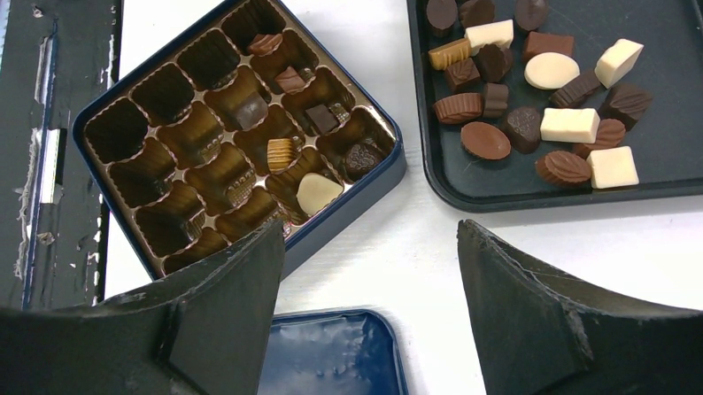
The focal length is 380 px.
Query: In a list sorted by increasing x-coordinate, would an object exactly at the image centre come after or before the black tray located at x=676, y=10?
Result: Before.
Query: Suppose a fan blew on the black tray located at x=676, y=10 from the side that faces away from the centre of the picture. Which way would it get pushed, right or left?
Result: Left.
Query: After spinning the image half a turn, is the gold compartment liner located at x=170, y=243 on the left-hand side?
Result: No.
